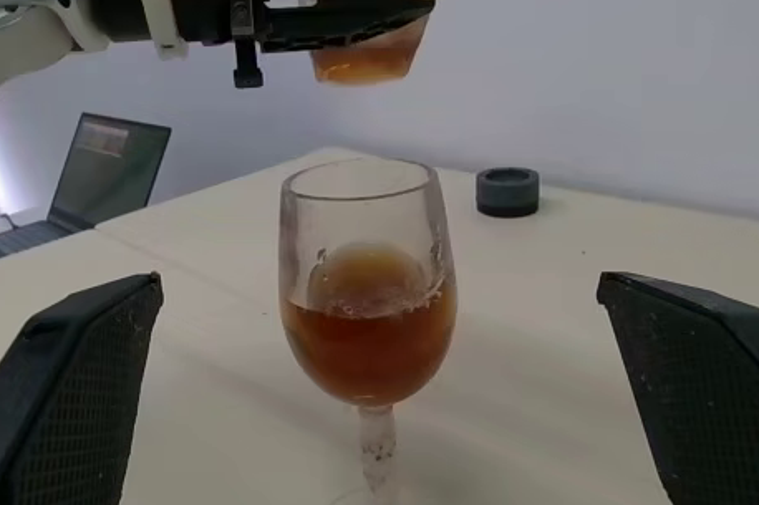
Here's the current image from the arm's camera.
- Suppose a toss meant for the small dark cap at pixel 509,191 hit the drink instead. Did it go wide to the left or right of the target, as seen by the camera?
= left
- If a divider is placed between the small dark cap at pixel 509,191 and the drink, on which side of it in the image does the drink end up, left or right?
= left
- To touch the small dark cap at pixel 509,191, would the camera have to travel farther than the drink is from it?
= yes
- Suppose a lens blur is added that grows stronger with distance from the camera. Which of the small dark cap at pixel 509,191 or the drink would be more blurred?
= the small dark cap
